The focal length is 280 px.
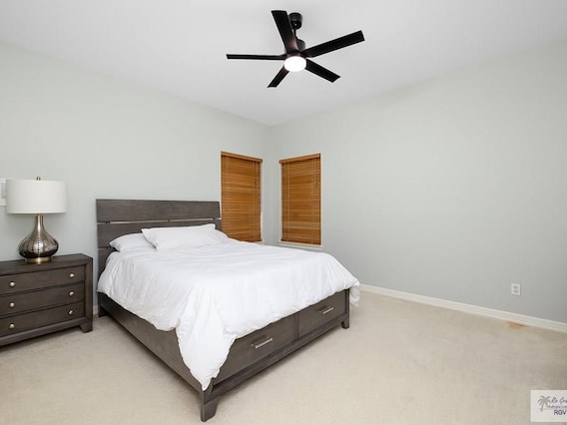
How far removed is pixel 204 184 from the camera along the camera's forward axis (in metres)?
3.96

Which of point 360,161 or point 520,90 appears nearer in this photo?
point 520,90

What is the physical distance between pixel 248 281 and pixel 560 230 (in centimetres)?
278

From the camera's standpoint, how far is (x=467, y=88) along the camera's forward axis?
2.95 metres

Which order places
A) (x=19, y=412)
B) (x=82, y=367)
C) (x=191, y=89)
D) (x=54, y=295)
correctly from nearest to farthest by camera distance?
1. (x=19, y=412)
2. (x=82, y=367)
3. (x=54, y=295)
4. (x=191, y=89)

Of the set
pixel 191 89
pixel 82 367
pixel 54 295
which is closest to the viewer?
pixel 82 367

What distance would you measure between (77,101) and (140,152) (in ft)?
2.41

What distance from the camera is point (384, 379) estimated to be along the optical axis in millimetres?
1824

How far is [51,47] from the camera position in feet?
8.47

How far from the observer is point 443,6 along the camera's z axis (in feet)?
6.69

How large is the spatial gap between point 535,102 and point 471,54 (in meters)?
0.72

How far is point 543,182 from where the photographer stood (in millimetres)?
2565

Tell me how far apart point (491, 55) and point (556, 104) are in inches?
28.4

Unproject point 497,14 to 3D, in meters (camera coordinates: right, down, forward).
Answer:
(1.61, -1.49, 2.13)

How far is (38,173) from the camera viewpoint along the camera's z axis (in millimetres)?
2654

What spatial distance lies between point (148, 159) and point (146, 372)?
236 cm

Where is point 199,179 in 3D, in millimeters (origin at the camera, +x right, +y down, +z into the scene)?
(-1151, -455, 3901)

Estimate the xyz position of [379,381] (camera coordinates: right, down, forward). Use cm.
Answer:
(61, 108, 180)

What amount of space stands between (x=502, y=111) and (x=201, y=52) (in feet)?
9.64

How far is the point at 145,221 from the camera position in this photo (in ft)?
10.8

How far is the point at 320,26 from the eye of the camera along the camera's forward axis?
7.40 ft

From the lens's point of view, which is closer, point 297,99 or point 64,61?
point 64,61

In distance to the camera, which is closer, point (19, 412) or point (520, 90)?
point (19, 412)
